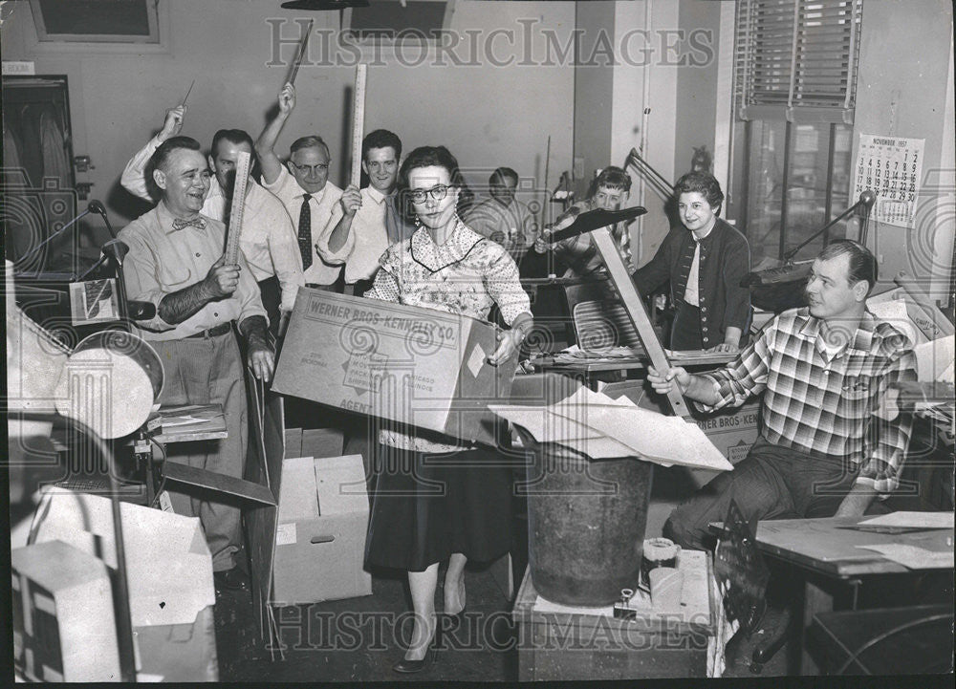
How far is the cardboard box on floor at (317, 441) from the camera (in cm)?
402.7
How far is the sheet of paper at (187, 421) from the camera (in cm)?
311.1
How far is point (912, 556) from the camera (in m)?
2.520
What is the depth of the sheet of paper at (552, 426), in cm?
246.3
